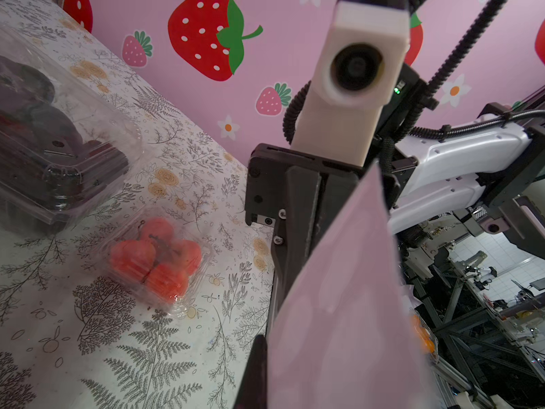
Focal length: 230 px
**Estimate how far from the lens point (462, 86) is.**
51.6 centimeters

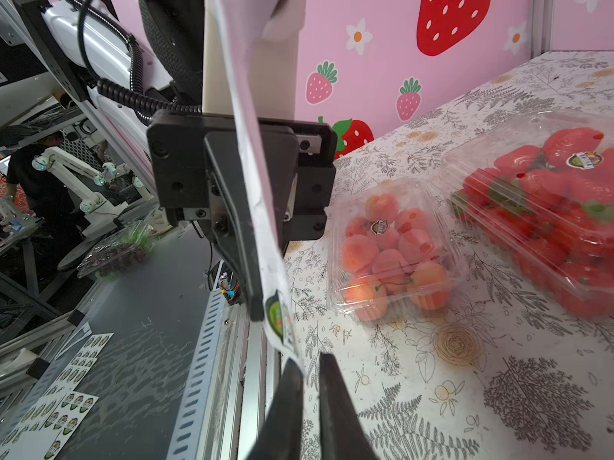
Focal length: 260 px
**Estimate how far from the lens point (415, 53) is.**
62.4 centimeters

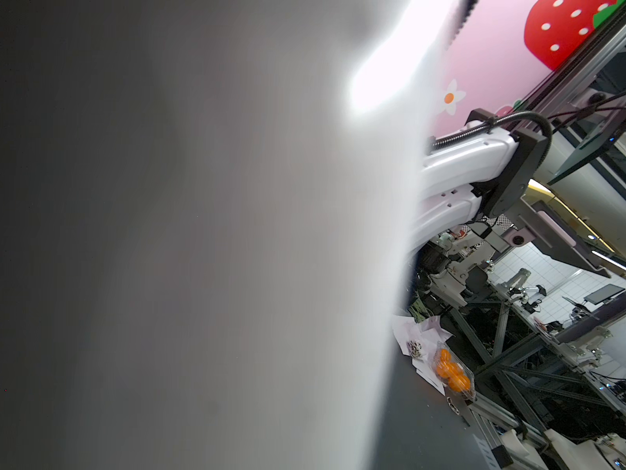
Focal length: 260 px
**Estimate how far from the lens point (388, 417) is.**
41.2 centimeters

